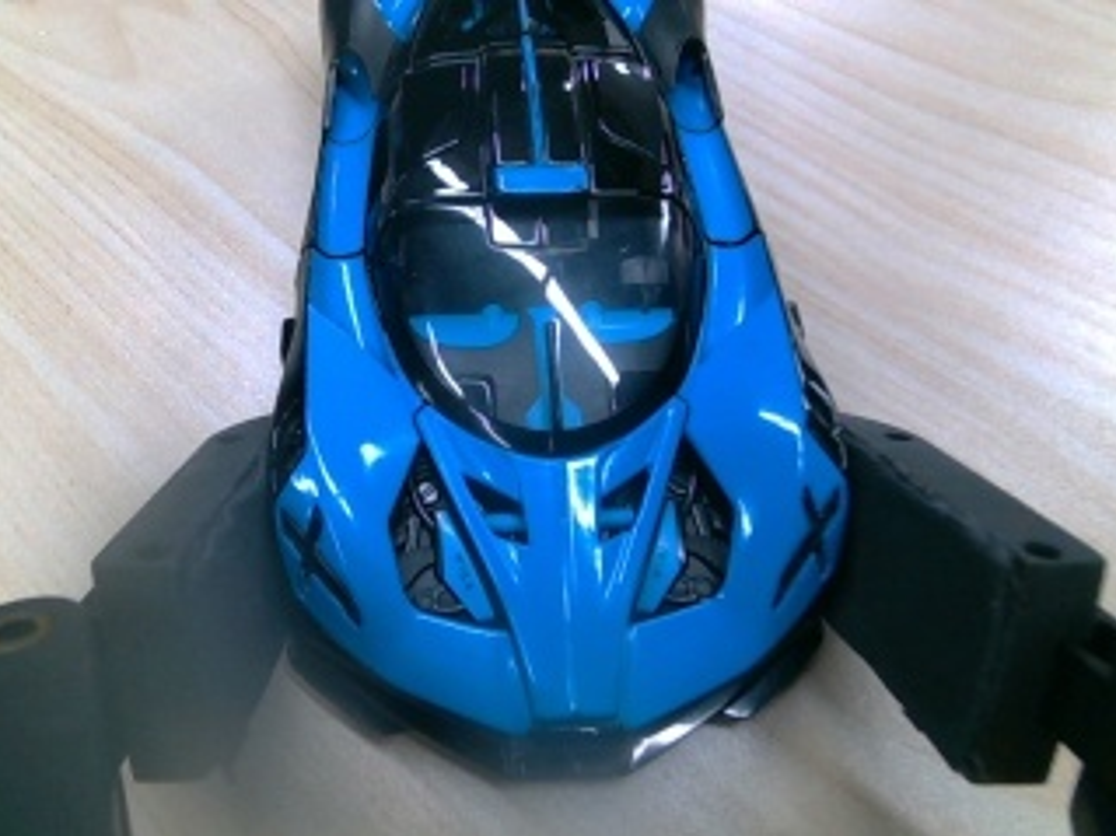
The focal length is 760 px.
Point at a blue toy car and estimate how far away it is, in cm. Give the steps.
Location: (561, 487)
Endpoints: (281, 386), (823, 386)
Span in pixels = 823 - 281 = 542 px
Real span: about 5.8 cm
Distance from the camera = focal length * real span / span in pixels = 760 * 5.8 / 542 = 8.1 cm
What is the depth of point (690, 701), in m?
0.071
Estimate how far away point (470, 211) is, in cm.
8.5
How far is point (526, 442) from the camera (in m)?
0.078
